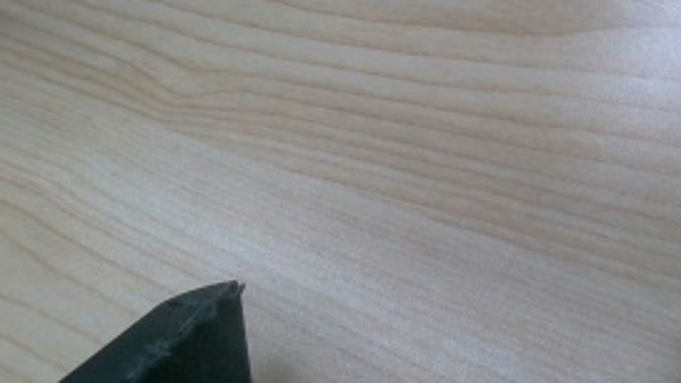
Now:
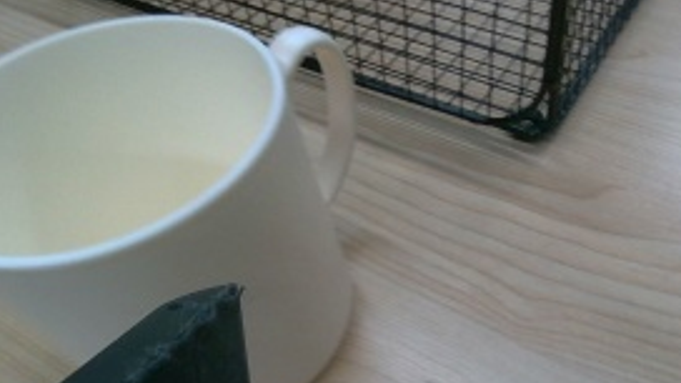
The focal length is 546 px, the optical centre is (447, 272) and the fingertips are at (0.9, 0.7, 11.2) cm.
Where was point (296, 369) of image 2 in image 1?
out of view
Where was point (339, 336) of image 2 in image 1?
out of view
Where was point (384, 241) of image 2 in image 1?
[5, 16]
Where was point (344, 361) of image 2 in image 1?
out of view
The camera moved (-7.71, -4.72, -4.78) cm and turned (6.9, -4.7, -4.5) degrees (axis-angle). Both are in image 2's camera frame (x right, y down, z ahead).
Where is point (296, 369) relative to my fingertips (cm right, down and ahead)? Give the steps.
Match in image 1: out of view, so can't triangulate
Depth by eye ≈ 15.9 cm
Right of the camera = (x - centre x) * depth / focal length = (296 - 447) * 15.9 / 546 = -4.4 cm
Down from the camera = (y - centre y) * depth / focal length = (369 - 272) * 15.9 / 546 = 2.8 cm
From the fingertips = (right, down, depth) - fingertips = (-4.4, 2.8, 15.9) - (0.9, 0.7, 11.2) = (-5.3, 2.1, 4.7) cm
Between the fingers? no
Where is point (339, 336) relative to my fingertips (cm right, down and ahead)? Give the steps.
Match in image 1: out of view, so can't triangulate
Depth by eye ≈ 17.7 cm
Right of the camera = (x - centre x) * depth / focal length = (339 - 447) * 17.7 / 546 = -3.5 cm
Down from the camera = (y - centre y) * depth / focal length = (336 - 272) * 17.7 / 546 = 2.1 cm
From the fingertips = (right, down, depth) - fingertips = (-3.5, 2.1, 17.7) - (0.9, 0.7, 11.2) = (-4.4, 1.4, 6.5) cm
Between the fingers? no
